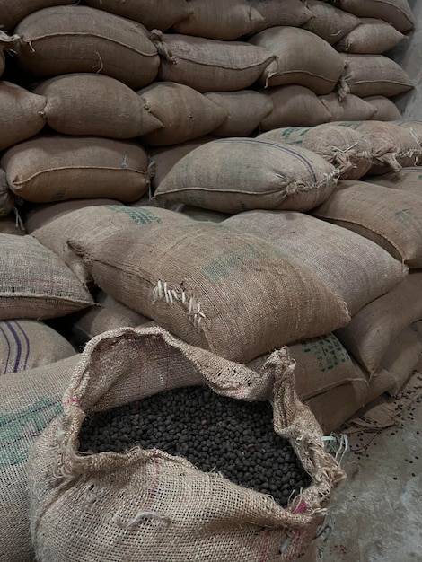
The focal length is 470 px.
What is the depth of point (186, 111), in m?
1.809
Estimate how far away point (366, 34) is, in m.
2.531
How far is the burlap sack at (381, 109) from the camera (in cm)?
262.7
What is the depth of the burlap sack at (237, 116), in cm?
204.3
